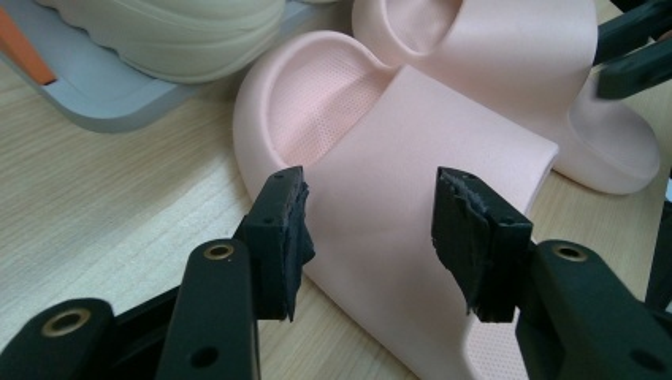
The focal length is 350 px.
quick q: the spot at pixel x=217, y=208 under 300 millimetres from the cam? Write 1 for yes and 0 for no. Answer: 1
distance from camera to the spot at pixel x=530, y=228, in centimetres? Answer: 7.1 centimetres
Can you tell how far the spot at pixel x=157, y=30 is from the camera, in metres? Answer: 0.139 metres
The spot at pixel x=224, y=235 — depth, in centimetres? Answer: 15.8 centimetres
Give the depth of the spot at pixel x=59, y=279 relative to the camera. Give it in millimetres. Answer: 131 millimetres
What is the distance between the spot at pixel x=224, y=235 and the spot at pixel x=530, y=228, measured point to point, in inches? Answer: 5.0 inches
